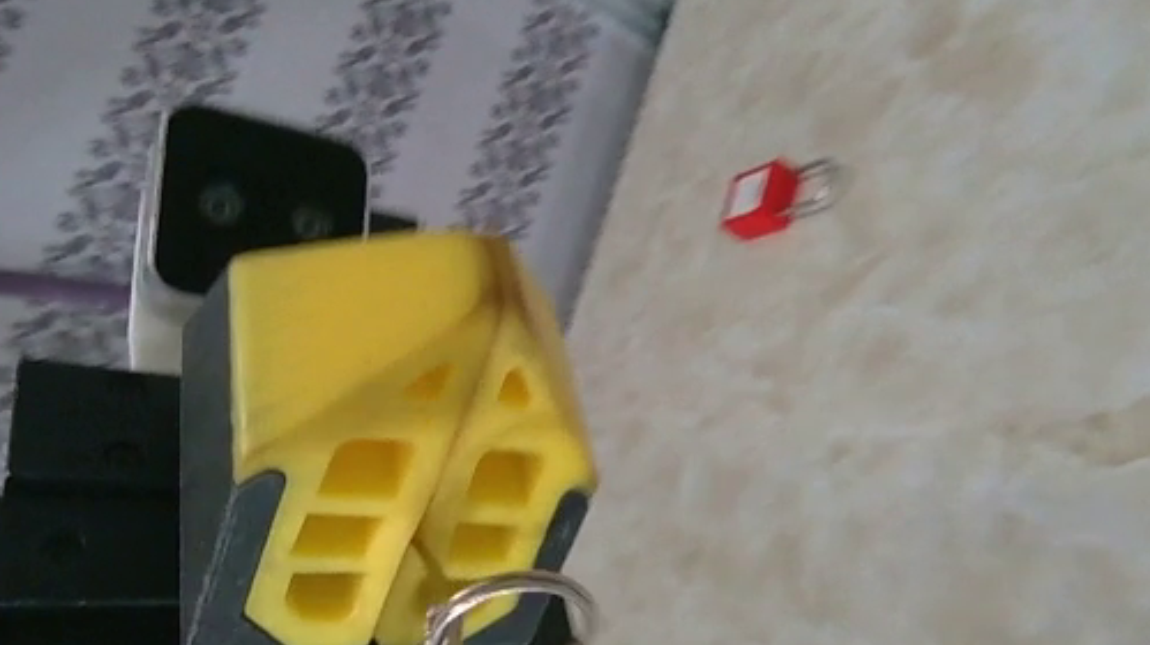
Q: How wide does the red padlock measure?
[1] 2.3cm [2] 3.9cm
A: [2]
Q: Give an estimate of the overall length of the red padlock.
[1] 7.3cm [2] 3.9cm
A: [1]
